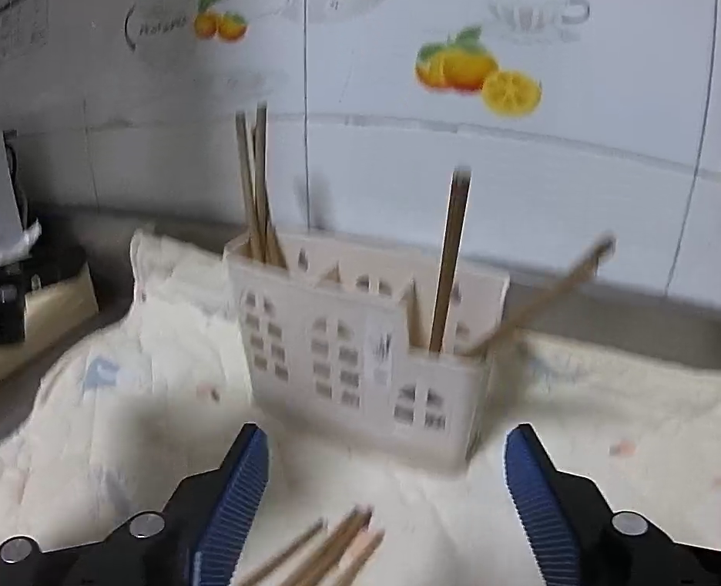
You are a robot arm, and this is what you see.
distance from camera to the spot at (337, 318)?
Options: 597 mm | 846 mm | 296 mm | 421 mm

296 mm

Please tell me the depth of the spot at (134, 94) as seen from the camera.
Options: 247 mm | 458 mm

458 mm

How far does the spot at (584, 130) lie from the point of view of this shot?
Options: 316 mm | 172 mm

316 mm

In this picture, how far from the camera is the spot at (448, 462)?
Options: 581 mm | 324 mm | 1045 mm

324 mm

